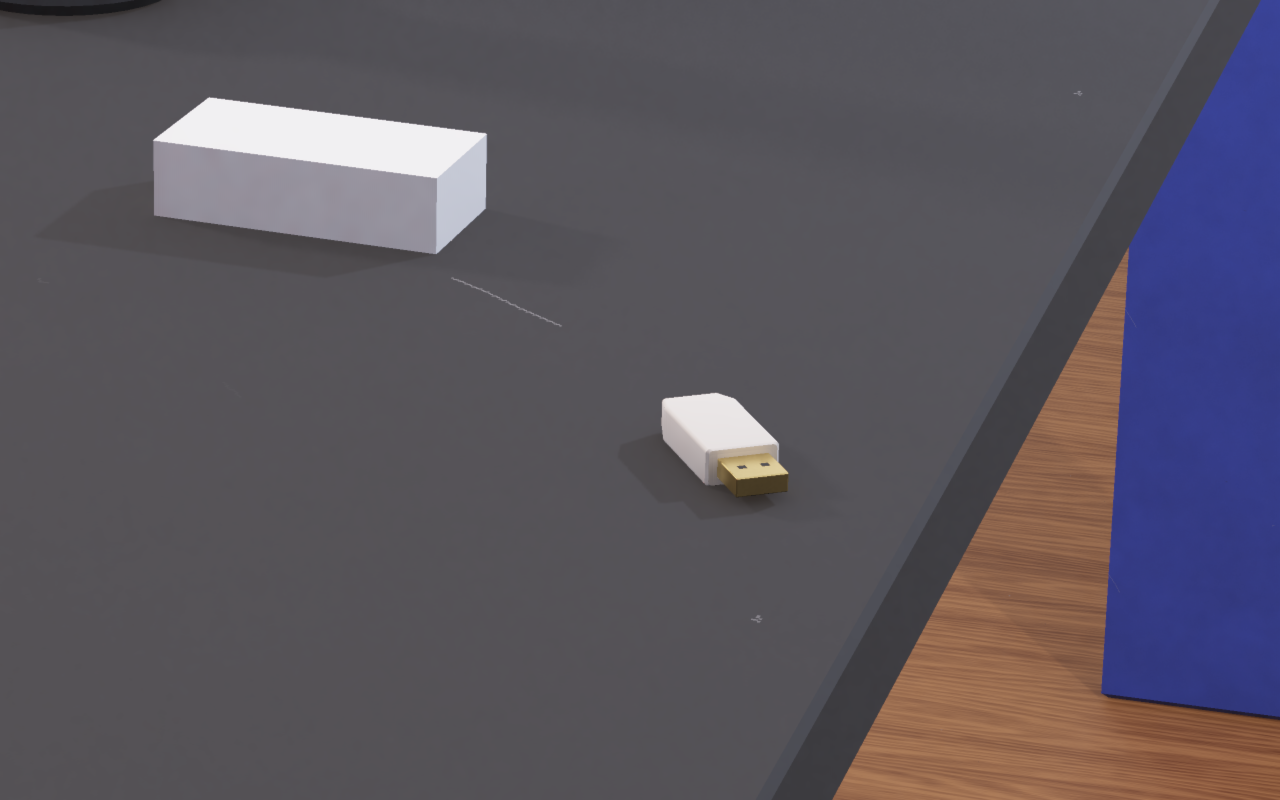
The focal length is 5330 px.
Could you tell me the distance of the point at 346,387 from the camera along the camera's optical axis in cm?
120.1

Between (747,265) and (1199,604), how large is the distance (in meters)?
1.96

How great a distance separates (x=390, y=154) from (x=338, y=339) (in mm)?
78

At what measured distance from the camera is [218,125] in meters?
1.31

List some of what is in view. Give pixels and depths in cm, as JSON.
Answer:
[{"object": "USB stick", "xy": [723, 444], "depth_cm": 115.1}]

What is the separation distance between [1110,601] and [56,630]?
218.9 centimetres

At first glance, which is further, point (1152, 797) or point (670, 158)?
point (1152, 797)

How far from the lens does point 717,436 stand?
1155 mm

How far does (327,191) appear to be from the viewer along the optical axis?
1286 millimetres

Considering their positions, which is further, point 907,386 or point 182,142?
point 182,142

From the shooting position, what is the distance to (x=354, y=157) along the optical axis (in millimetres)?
1288

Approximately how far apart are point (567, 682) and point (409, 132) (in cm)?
28.2

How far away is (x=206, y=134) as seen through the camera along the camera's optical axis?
130.1cm

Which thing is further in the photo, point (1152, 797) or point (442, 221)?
point (1152, 797)

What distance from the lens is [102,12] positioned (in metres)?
1.45

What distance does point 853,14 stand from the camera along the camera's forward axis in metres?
1.47

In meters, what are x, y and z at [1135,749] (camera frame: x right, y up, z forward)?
(0.296, -0.209, 3.183)

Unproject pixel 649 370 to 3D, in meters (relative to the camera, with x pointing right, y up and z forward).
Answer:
(0.002, 0.007, 1.215)
